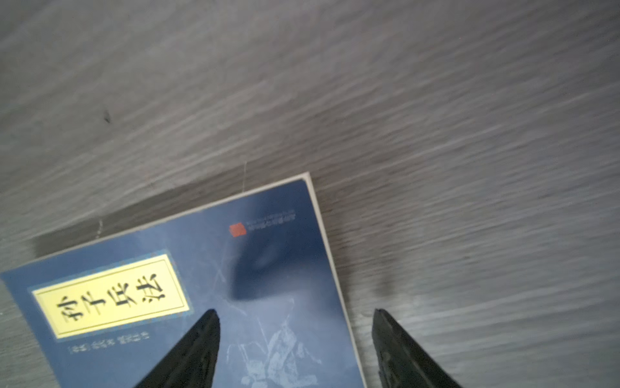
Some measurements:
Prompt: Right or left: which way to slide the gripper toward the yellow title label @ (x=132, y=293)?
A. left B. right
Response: A.

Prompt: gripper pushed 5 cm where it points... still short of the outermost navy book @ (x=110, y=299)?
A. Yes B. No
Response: B.

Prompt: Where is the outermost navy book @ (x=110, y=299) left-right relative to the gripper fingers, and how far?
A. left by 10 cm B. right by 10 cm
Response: A.

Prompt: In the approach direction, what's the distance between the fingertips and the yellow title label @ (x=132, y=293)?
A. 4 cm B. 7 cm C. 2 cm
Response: C.

